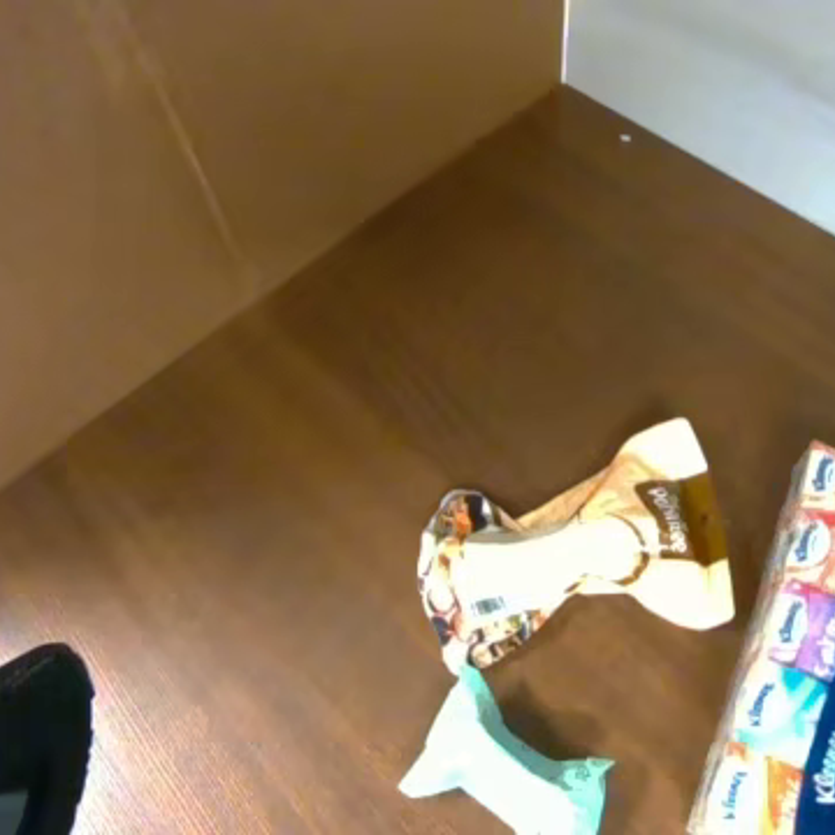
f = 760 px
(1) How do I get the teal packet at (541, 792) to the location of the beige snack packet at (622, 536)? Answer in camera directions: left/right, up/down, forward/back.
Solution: 5.9cm to the right, 13.4cm up and 8.6cm forward
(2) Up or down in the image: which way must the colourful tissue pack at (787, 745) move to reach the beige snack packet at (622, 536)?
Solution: up
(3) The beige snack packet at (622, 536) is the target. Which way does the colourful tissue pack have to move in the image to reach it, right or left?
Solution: left
